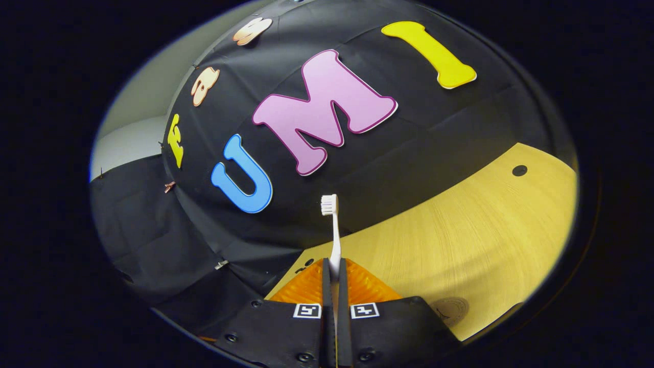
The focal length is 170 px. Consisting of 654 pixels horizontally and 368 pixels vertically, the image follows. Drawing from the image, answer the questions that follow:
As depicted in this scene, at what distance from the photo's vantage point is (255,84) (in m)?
0.401

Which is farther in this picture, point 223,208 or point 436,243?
point 223,208

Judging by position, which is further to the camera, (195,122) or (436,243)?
(195,122)

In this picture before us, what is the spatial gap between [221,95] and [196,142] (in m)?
0.295

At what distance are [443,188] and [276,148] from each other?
1.861 ft

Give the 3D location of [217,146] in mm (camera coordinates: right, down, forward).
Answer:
(-459, -200, 552)

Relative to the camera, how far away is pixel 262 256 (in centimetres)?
82.4

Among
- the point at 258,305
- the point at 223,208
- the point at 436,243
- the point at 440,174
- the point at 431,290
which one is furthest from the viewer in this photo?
the point at 223,208

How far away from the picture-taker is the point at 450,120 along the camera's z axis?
1.071ft

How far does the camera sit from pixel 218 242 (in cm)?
85.0

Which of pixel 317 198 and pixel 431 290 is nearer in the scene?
pixel 431 290

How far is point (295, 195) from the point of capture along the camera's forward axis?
1.908ft

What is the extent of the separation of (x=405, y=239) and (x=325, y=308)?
16.33 inches

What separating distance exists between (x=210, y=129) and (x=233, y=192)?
0.340 metres

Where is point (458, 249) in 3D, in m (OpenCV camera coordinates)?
(0.270, 0.143, 0.237)

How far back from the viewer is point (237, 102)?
44.4cm

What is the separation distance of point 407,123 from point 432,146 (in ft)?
0.349

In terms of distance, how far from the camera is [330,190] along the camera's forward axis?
54.3 centimetres

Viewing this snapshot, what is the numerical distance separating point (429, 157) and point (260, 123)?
1.760ft

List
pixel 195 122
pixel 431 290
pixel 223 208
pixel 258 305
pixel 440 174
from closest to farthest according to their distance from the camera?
pixel 258 305 < pixel 431 290 < pixel 440 174 < pixel 195 122 < pixel 223 208

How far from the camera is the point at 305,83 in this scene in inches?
14.64

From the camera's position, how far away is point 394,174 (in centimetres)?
46.3

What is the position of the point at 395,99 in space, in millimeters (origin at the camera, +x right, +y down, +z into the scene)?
(179, -265, 346)
